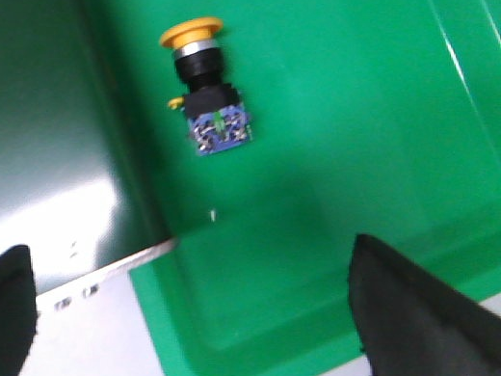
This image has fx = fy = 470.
Input: Where does the green tray located at 358,40 sit relative to the end effector, in its frame, along all three axes? Answer in a sentence.
Output: I'd say 4.2 inches right, 1.1 inches up and 8.6 inches forward.
